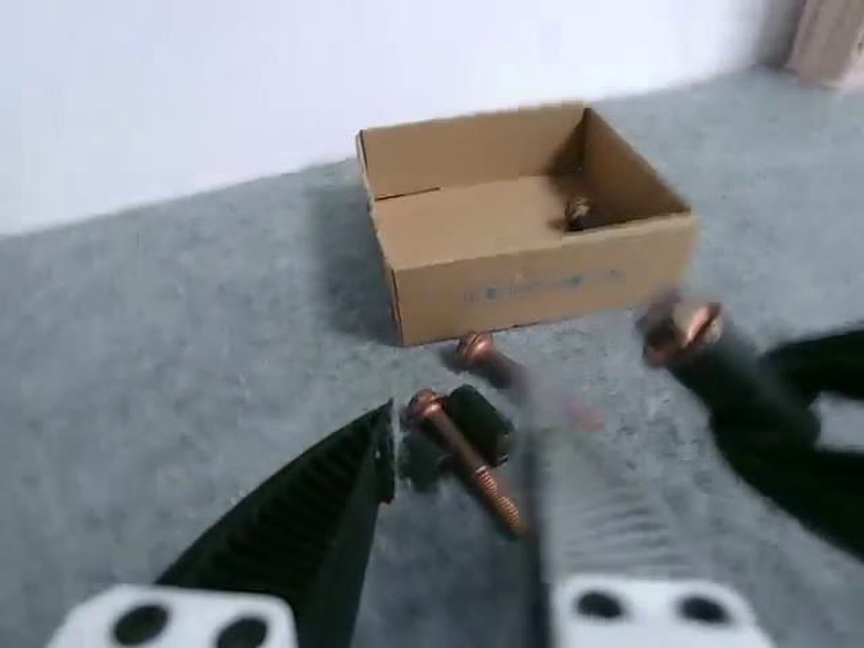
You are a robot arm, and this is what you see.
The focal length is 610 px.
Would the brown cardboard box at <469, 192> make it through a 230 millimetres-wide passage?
yes
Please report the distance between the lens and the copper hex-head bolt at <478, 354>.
279 millimetres
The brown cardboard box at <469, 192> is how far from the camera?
410 millimetres
